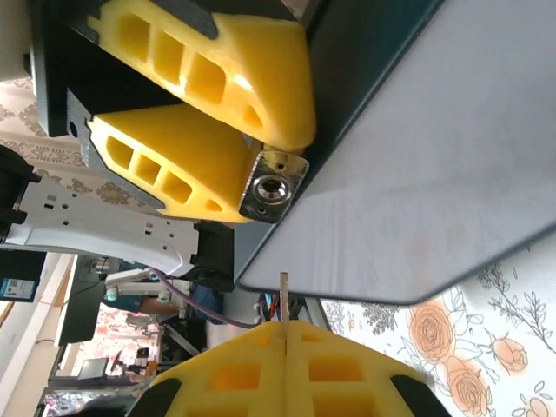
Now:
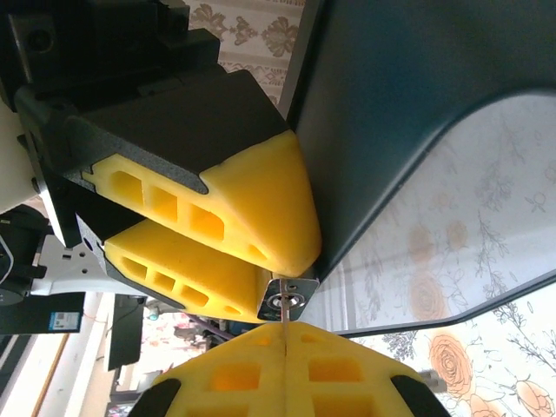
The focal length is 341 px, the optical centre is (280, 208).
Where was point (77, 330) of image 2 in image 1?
[30, 300]
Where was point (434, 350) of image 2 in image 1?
[416, 319]
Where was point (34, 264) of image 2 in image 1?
[14, 208]
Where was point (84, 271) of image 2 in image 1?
[65, 223]
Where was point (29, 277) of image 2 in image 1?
[8, 221]
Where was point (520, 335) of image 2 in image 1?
[503, 299]
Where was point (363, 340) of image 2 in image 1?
[342, 316]
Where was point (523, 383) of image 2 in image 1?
[500, 341]
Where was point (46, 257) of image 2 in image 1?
[29, 202]
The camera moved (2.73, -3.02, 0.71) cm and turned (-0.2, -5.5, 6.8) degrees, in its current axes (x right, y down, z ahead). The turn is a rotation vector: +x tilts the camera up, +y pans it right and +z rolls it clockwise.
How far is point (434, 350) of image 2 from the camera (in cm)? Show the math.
Same point in image 1: (416, 319)
Lens distortion: small
Corrected for the turn = (416, 319) rotated by (0.2, 5.5, -6.8) degrees = (468, 303)
Shift in y = 303 - 350 = -47 px
Pixels from centre = 303 - 208 = 95 px
Depth = (focal length * move down - pixels from centre * move ahead) / shift = (341 * (-3.02) - 95 * 0.71) / (-47) = (-1029.82 - 67.45) / (-47) = -1097.27 / (-47) = 23.3 cm
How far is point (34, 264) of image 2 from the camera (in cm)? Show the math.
Same point in image 1: (14, 208)
Lens distortion: small
Corrected for the turn = (14, 208) rotated by (0.2, 5.5, -6.8) degrees = (65, 234)
Shift in x = 65 - 34 = 31 px
Pixels from centre = 65 - 280 = -215 px
Depth = (focal length * move right - pixels from centre * move ahead) / shift = (341 * 2.73 - (-215) * 0.71) / 31 = (930.93 - (-152.65)) / 31 = 1083.58 / 31 = 35.0 cm
